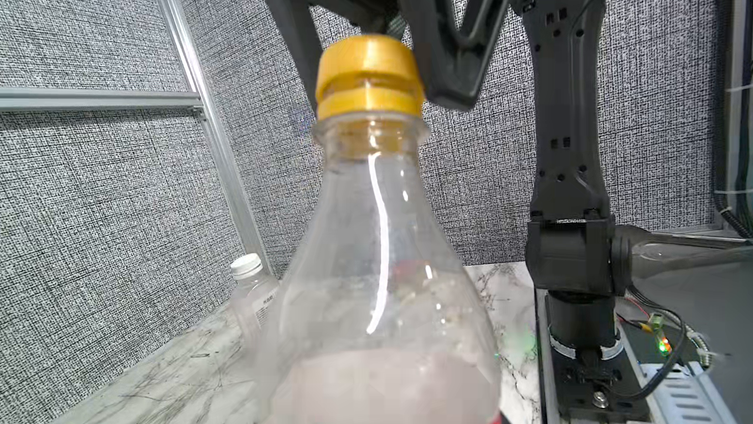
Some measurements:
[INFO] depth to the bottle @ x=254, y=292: 451 mm
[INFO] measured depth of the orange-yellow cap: 74 mm
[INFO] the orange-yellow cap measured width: 24 mm
